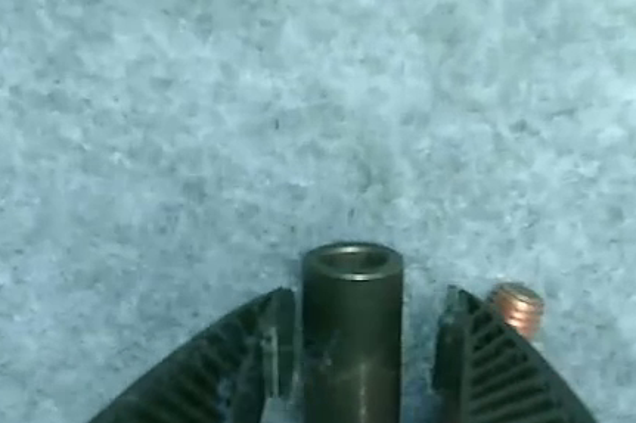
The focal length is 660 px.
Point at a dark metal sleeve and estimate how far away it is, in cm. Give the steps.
Location: (351, 296)
Endpoints: (304, 349), (400, 349)
Size in pixels = 400 - 304 = 96 px
Actual size ≈ 1.6 cm
Depth = focal length × actual size / size in pixels = 660 × 1.6 / 96 = 11.0 cm
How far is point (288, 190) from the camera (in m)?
0.123
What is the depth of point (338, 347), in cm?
11.0
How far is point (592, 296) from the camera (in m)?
0.123
